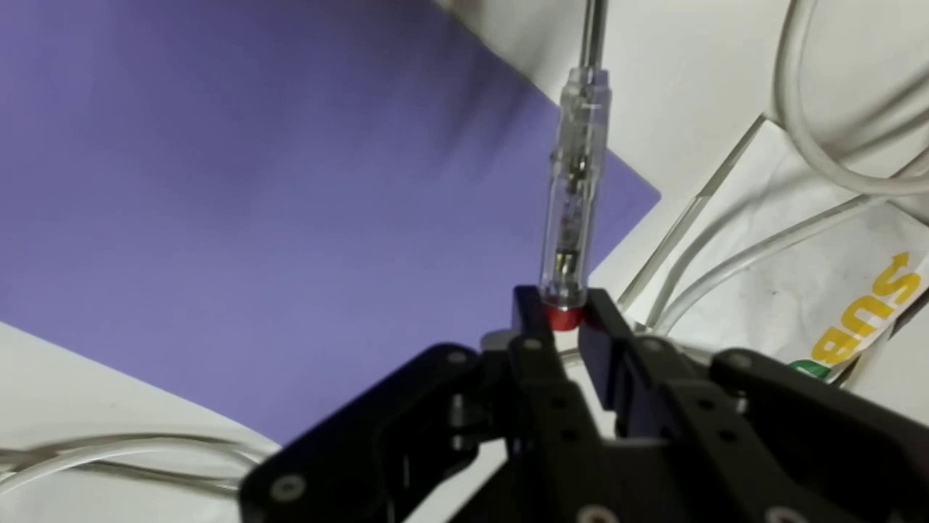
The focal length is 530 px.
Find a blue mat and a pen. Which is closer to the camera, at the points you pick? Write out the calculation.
Blue mat: at (239, 219), depth ≈ 26.5 cm
Pen: at (572, 196), depth ≈ 15.8 cm
Comparison: 15.8 < 26.5
Closer to the camera: pen
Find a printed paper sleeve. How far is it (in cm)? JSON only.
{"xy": [812, 283], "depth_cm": 30.1}
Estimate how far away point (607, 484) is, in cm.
7.5
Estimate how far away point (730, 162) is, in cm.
27.5
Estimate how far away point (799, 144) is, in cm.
26.0
